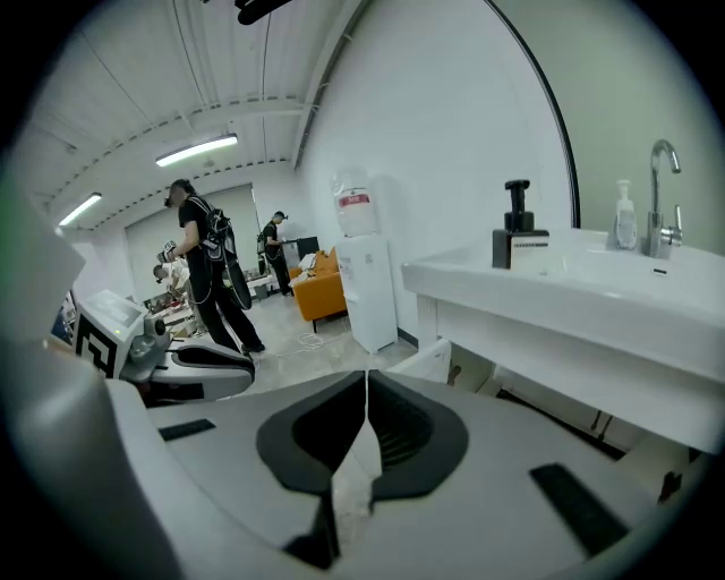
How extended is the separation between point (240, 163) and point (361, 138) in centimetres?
335.4

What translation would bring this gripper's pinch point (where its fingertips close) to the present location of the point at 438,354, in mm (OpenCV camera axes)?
(139, 65, 179)

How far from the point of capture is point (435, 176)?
0.691m

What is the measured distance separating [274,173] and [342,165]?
2.790m

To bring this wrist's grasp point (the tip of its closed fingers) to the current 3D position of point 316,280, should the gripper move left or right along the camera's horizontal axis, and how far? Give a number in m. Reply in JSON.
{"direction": "left", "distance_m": 0.478}

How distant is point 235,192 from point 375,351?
169.56 inches

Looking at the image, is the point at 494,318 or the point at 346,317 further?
the point at 346,317

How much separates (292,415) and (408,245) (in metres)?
1.052

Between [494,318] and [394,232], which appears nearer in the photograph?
[494,318]

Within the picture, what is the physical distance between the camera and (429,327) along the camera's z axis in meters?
0.314

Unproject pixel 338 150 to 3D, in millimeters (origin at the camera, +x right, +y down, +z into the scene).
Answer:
(-279, -1386, 1433)

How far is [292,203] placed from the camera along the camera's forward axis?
11.178 feet

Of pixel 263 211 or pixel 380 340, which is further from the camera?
pixel 263 211

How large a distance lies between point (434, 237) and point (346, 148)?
1.233 meters

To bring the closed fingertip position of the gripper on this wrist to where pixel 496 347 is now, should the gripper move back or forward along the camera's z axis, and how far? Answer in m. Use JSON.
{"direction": "forward", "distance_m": 0.095}

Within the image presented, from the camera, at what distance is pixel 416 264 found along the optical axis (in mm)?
263

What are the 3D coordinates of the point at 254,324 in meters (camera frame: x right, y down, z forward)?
(-1.628, 0.527, 2.218)

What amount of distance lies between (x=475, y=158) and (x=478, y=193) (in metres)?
0.142

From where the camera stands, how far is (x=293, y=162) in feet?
9.844

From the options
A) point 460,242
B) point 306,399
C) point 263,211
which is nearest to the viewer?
point 306,399

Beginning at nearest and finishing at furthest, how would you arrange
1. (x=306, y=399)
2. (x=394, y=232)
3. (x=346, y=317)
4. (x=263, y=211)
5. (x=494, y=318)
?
(x=306, y=399), (x=494, y=318), (x=394, y=232), (x=346, y=317), (x=263, y=211)

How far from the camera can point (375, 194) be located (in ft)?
3.762

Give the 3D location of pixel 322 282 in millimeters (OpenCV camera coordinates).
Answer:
(-434, -58, 1668)

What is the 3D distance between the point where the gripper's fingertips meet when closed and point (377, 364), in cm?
118.9

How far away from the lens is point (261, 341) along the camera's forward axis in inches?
62.70

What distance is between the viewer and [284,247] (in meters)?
3.059

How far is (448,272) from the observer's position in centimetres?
21.2
